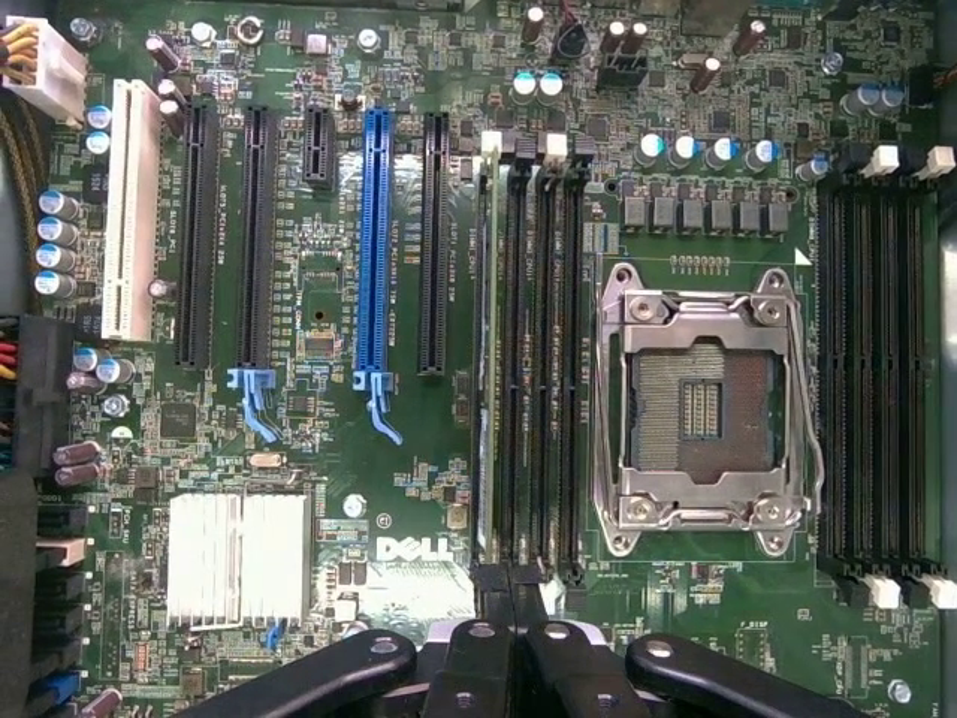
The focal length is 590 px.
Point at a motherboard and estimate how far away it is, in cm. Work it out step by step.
Location: (437, 290)
Opposite edges: (74, 359), (938, 359)
Size in the image = 938 - 74 = 864 px
Actual size: about 30.7 cm
Distance = focal length * actual size / size in the image = 590 * 30.7 / 864 = 21.0 cm
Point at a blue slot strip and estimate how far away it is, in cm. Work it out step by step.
Location: (370, 373)
Opposite edges: (367, 111), (378, 430)
Size in the image = sqrt((378 - 367)^2 + (430 - 111)^2) = 319 px
Actual size: about 10.9 cm
Distance = focal length * actual size / size in the image = 590 * 10.9 / 319 = 20.2 cm
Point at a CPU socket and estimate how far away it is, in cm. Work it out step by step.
Location: (703, 442)
Opposite edges: (708, 293), (708, 530)
Size in the image = 530 - 293 = 237 px
Actual size: about 8.4 cm
Distance = focal length * actual size / size in the image = 590 * 8.4 / 237 = 20.9 cm
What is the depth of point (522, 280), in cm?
20.9
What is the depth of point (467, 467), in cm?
20.7
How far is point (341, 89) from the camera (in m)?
0.211
